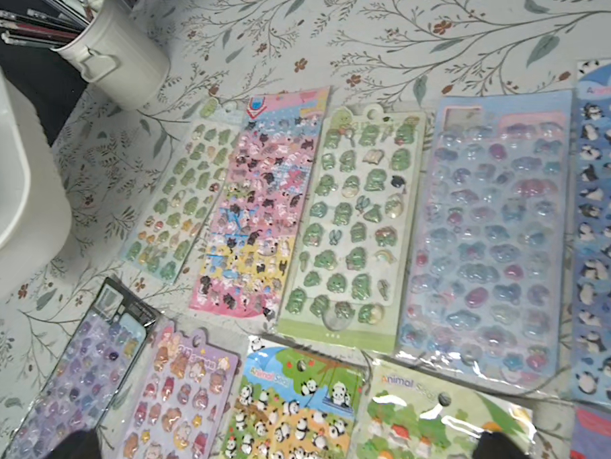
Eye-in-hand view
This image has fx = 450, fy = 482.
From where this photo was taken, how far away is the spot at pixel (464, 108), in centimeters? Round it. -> 36
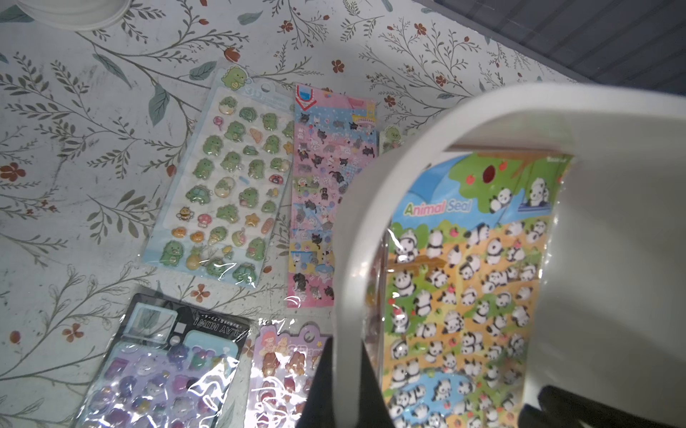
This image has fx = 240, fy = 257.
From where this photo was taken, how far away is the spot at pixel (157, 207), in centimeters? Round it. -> 21
